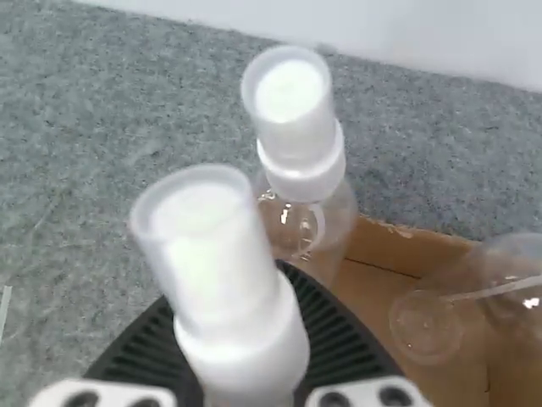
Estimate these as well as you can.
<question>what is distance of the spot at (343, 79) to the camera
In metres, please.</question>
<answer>That's 0.277 m.</answer>
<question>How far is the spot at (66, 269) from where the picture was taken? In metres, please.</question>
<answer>Around 0.204 m.</answer>
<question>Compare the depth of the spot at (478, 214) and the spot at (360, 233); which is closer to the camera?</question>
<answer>The spot at (360, 233) is closest.</answer>
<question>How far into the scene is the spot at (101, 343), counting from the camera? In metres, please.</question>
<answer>That's 0.189 m.</answer>
